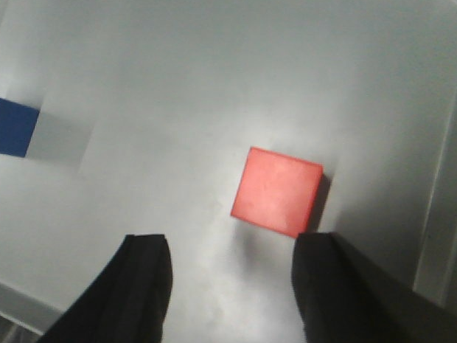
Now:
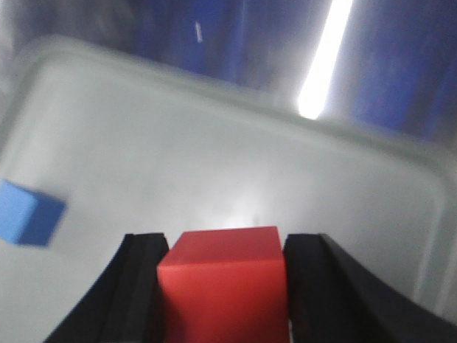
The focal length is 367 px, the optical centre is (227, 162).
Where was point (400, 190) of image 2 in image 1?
[406, 27]
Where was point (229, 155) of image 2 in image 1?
[205, 27]
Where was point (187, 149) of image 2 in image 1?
[158, 30]
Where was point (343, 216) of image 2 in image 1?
[341, 70]
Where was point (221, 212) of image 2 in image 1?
[203, 93]
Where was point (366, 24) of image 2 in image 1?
out of view
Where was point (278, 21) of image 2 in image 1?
out of view
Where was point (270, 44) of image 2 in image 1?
out of view
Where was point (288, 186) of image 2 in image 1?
[274, 49]
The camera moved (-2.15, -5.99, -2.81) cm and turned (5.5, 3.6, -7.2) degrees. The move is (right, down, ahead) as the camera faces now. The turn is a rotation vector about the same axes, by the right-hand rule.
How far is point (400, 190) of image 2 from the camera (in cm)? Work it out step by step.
Match in image 1: (406, 27)
Lens distortion: small
Without the rotation = (406, 27) rotated by (-5.5, -3.6, 7.2) degrees = (386, 89)
Disparity in y = 89 − 190 = -101 px
Pixels from centre = 89 − 162 = -73 px
Depth = (focal length × move down − pixels from centre × move ahead) / disparity = (367 × (-5.99) − (-73) × (-2.81)) / (-101) = (-2198.33 − 205.13) / (-101) = -2403.46 / (-101) = 23.8 cm
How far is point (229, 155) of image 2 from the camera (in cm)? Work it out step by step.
Match in image 1: (205, 27)
Lens distortion: small
Without the rotation = (205, 27) rotated by (-5.5, -3.6, 7.2) degrees = (197, 62)
Disparity in y = 62 − 155 = -93 px
Pixels from centre = 62 − 162 = -100 px
Depth = (focal length × move down − pixels from centre × move ahead) / disparity = (367 × (-5.99) − (-100) × (-2.81)) / (-93) = (-2198.33 − 281) / (-93) = -2479.33 / (-93) = 26.7 cm
